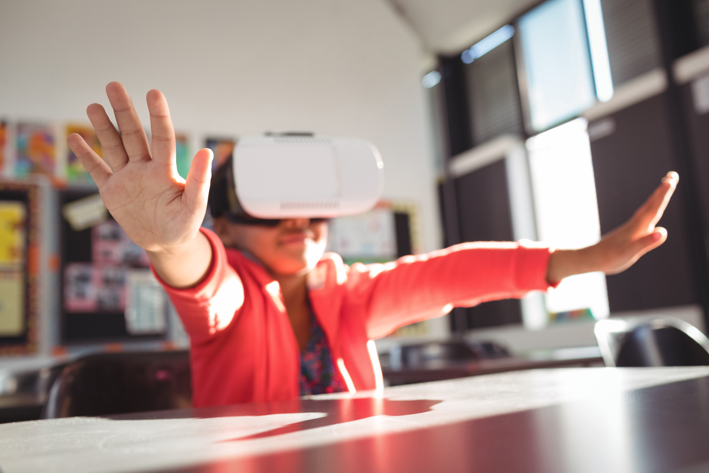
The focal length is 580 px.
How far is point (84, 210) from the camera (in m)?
3.426
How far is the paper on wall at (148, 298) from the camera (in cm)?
349.0
